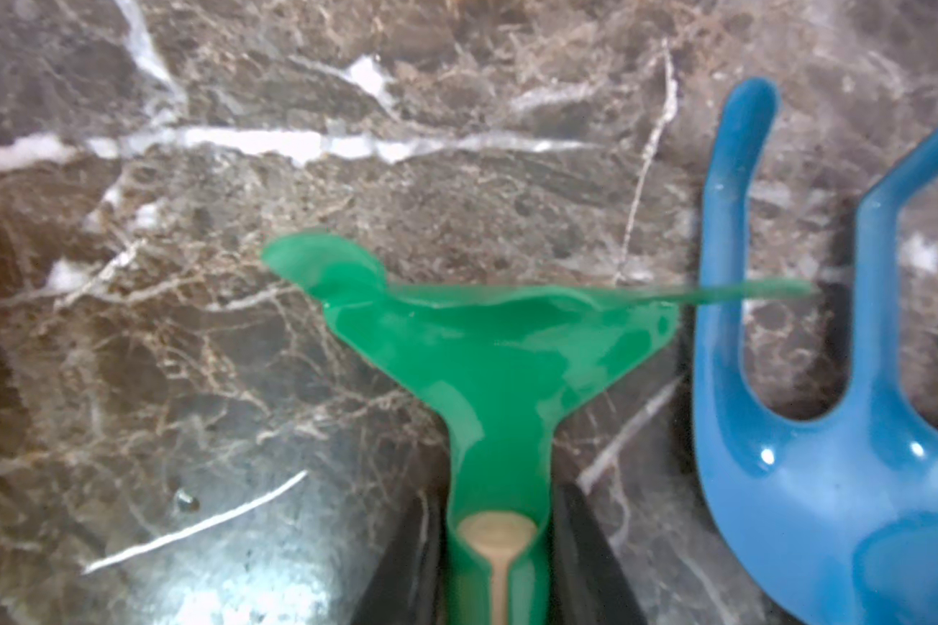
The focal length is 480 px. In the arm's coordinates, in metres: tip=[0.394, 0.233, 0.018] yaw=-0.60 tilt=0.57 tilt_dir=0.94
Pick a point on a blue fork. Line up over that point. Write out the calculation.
Blue fork: pixel (893, 528)
Going straight down, the gripper lands at: (507, 529)
Offset right in the picture ≈ 0.074 m
Offset up in the picture ≈ 0.002 m
Picture right, in the arm's axes = (cos(yaw), sin(yaw)) = (cos(-0.60), sin(-0.60)) = (0.825, -0.565)
Picture up, in the arm's axes = (-sin(yaw), cos(yaw)) = (0.565, 0.825)
Move = offset right · picture right + offset up · picture up = 0.074 · (0.825, -0.565) + 0.002 · (0.565, 0.825) = (0.062, -0.040) m
Target = tip + move = (0.394, 0.233) + (0.062, -0.040) = (0.456, 0.193) m
Distance to move = √(0.062² + (-0.040)²) = 0.074 m
Lined up before moving (within 0.02 m)? 0.074 ≥ 0.02, so no
